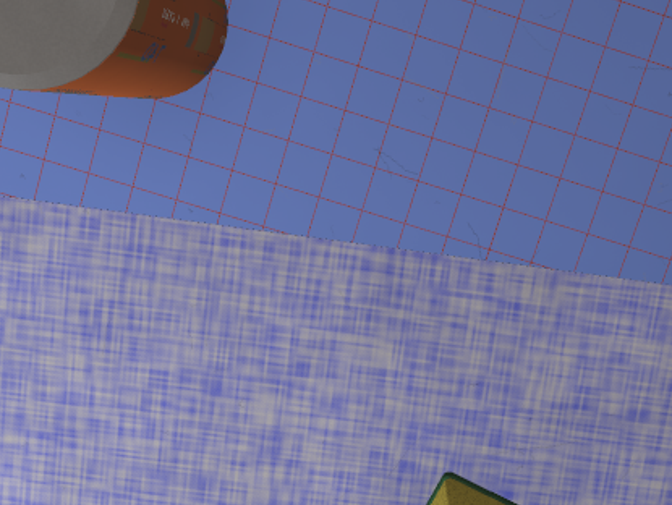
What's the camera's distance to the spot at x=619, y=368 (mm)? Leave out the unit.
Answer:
342
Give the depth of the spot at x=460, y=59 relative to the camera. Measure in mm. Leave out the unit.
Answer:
324
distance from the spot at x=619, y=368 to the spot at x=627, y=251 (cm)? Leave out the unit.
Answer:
5.4
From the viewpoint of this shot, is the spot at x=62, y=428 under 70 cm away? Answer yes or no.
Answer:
yes
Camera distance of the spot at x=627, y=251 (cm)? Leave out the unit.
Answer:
33.3
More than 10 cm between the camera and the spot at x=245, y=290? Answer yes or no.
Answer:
yes
